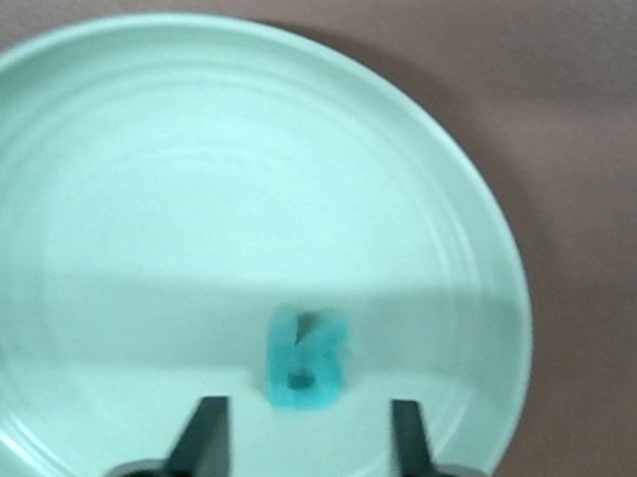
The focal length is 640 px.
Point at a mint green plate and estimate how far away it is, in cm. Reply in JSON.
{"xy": [14, 223], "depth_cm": 20.3}
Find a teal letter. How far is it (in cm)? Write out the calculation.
Pixel: (307, 358)
Opposite edges: (305, 410), (309, 311)
Span in the image = √((309 - 305)² + (410 - 311)²) = 99 px
Real span ≈ 3.2 cm
Depth = focal length × real span / span in the image = 640 × 3.2 / 99 = 20.7 cm
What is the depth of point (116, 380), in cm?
22.1
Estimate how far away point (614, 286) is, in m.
0.210
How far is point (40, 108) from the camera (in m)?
0.186
